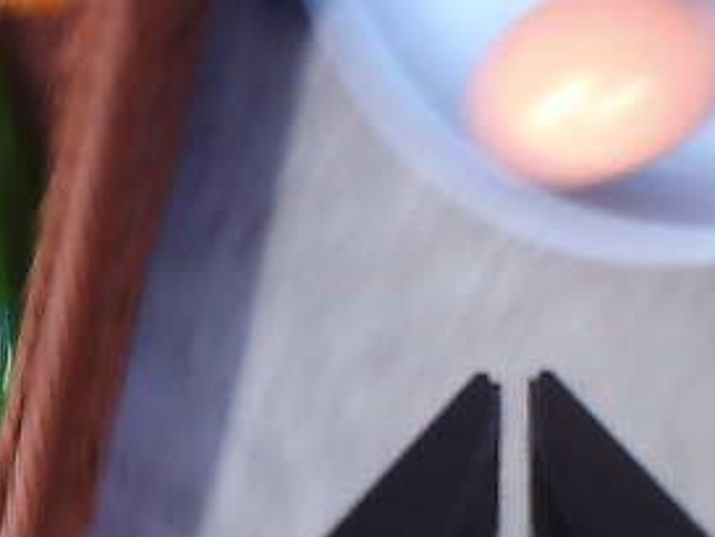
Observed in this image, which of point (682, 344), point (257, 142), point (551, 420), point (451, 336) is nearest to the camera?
point (551, 420)

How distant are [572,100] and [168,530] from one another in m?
0.223

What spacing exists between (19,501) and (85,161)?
0.098 m

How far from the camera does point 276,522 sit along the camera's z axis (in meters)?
0.372

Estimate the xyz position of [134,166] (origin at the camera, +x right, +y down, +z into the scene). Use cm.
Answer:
(-6.6, -3.1, 36.2)

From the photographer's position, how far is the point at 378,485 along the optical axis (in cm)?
10.0

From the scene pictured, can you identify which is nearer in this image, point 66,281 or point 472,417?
point 472,417

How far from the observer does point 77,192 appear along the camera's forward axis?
0.322 m

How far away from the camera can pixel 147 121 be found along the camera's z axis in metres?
0.359

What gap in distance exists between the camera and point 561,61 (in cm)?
24.0

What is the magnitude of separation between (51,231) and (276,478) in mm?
102

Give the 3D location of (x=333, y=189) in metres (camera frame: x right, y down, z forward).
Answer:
(-0.007, -0.023, 0.344)

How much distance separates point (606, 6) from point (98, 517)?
264 mm

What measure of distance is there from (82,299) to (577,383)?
14.1cm

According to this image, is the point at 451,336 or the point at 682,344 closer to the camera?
the point at 682,344

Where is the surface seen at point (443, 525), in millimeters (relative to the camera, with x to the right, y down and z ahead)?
(7, 19, 91)

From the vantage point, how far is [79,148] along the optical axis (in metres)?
0.317

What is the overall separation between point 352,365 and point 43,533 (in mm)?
106

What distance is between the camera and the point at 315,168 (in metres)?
0.347

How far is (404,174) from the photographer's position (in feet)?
1.075

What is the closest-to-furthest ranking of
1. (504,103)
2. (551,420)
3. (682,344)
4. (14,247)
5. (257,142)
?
(551,420) → (504,103) → (682,344) → (257,142) → (14,247)

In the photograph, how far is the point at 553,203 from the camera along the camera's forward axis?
0.269m

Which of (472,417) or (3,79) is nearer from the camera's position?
(472,417)
